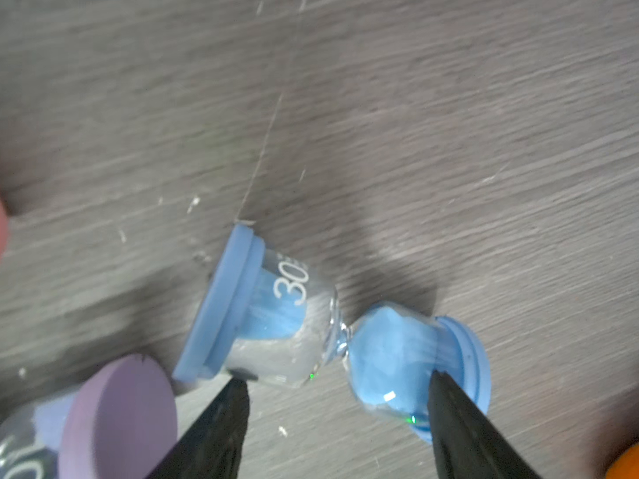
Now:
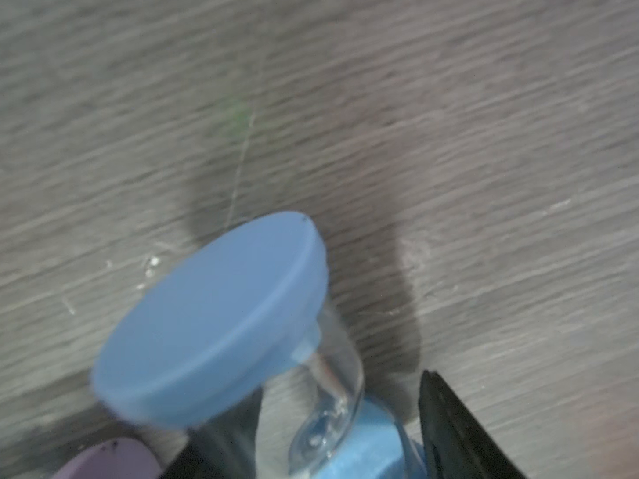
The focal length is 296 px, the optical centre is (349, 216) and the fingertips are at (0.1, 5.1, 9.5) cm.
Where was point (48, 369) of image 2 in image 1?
[94, 290]
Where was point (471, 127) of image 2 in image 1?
[427, 118]
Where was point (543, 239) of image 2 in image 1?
[478, 204]
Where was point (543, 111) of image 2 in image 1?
[473, 111]
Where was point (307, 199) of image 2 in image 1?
[313, 161]
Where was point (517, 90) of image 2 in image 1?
[456, 95]
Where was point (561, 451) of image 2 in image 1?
[500, 392]
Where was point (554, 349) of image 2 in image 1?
[489, 296]
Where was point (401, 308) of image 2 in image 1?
[378, 253]
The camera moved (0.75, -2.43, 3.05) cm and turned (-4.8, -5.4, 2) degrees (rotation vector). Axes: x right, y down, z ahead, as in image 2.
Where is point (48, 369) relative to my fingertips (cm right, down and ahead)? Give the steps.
Match in image 1: (94, 290)
Lens distortion: small
Without the rotation = (94, 290) rotated by (4.8, 5.4, -2) degrees = (145, 267)
Shift in y = 267 − 369 = -102 px
Pixels from centre = 267 − 216 = 51 px
Depth = (focal length × move down − pixels from centre × move ahead) / shift = (296 × (-2.43) − 51 × 3.05) / (-102) = (-719.28 − 155.55) / (-102) = -874.83 / (-102) = 8.6 cm
Right of the camera ≈ -8.8 cm
Down from the camera ≈ 4.2 cm
Offset = (right, down, depth) − fingertips = (-8.8, 4.2, 8.6) − (0.1, 5.1, 9.5) = (-8.9, -0.9, -0.9) cm
Between the fingers? no
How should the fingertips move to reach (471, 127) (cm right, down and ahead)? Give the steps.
Match in image 1: (427, 118)
Lens distortion: small, but non-square pixels can throw off triangulation
Depth ≈ 7.8 cm
Right of the camera = (x − centre x) × depth / focal length = (471 − 349) × 7.8 / 296 = 3.2 cm
Down from the camera = (y − centre y) × depth / focal length = (127 − 216) × 7.8 / 296 = -2.3 cm
Offset = (right, down, depth) − fingertips = (3.2, -2.3, 7.8) − (0.1, 5.1, 9.5) = (3.1, -7.4, -1.7) cm
Between the fingers? no
